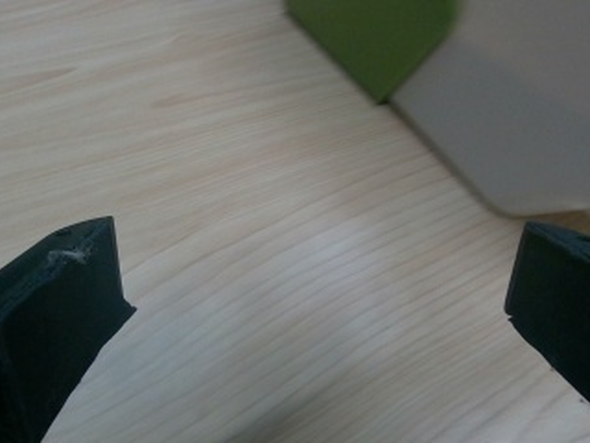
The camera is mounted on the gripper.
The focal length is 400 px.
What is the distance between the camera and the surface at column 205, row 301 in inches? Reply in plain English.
It's 6.4in away.
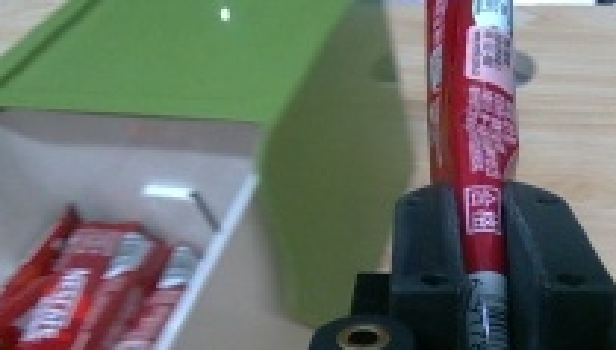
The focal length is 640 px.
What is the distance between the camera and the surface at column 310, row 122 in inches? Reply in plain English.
It's 9.2in away.
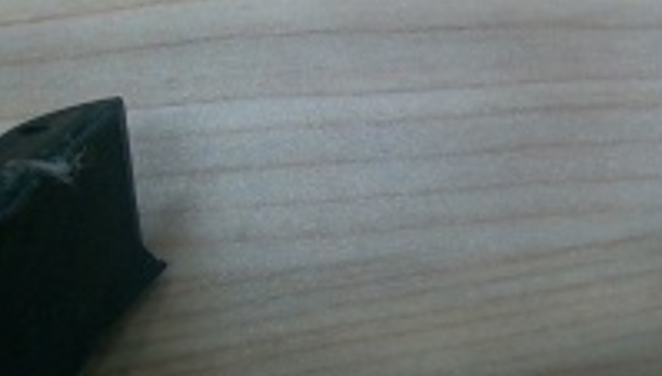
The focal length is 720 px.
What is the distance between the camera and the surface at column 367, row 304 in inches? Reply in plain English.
It's 3.8in away.
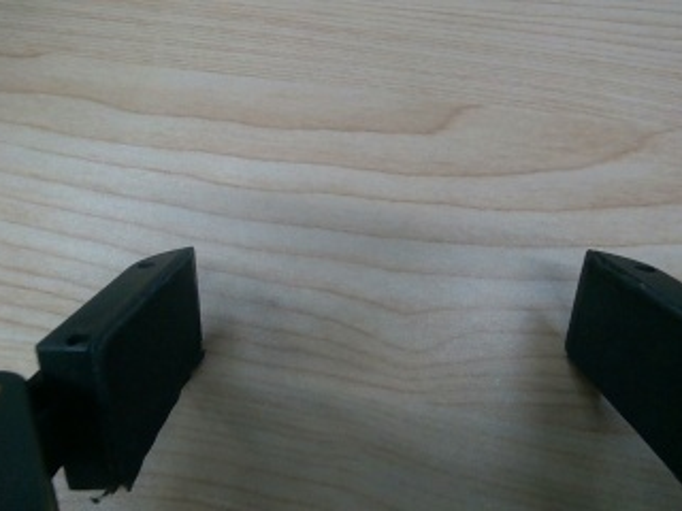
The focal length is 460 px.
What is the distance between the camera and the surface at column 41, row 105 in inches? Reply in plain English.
It's 5.3in away.
